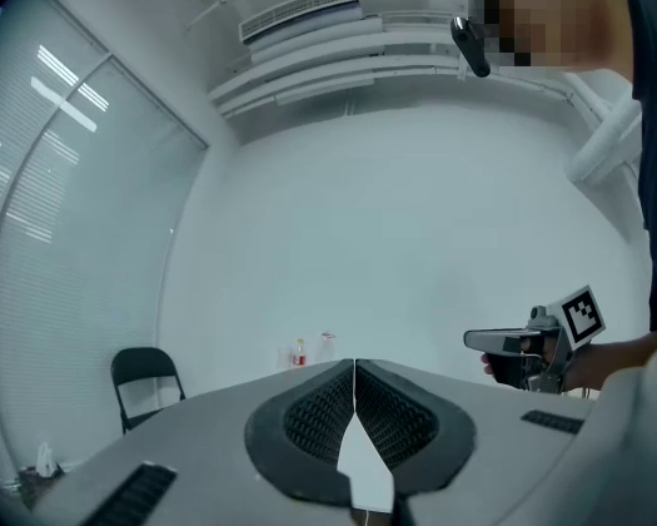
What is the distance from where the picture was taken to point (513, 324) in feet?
2.020

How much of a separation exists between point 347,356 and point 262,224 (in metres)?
1.005

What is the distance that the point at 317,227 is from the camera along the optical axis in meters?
1.129

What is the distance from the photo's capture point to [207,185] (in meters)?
1.454

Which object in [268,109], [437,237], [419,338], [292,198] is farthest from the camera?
[268,109]

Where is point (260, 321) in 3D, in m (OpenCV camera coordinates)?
(-0.405, 0.342, 1.079)

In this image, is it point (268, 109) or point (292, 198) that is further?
point (268, 109)

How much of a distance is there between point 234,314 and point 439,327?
1195mm

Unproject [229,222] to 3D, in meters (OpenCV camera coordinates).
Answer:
(-0.789, -0.322, 1.429)

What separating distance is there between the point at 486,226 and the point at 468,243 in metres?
0.157

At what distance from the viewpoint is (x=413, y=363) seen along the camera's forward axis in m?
0.740

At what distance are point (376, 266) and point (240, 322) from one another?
89.5 centimetres

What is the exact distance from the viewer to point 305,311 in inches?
39.32

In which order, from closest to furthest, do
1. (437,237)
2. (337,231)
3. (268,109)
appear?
(437,237)
(337,231)
(268,109)

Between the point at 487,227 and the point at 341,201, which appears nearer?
the point at 487,227

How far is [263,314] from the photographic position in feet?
3.556

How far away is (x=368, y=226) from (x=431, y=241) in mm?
347

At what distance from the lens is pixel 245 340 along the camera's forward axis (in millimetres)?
1081

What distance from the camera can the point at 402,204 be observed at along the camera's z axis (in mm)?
987

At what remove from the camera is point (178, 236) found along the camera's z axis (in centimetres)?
123.6

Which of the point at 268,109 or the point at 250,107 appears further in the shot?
the point at 268,109

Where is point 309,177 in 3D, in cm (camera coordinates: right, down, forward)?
(-14.1, -60.5, 127.7)

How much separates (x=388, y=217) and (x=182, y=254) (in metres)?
1.469
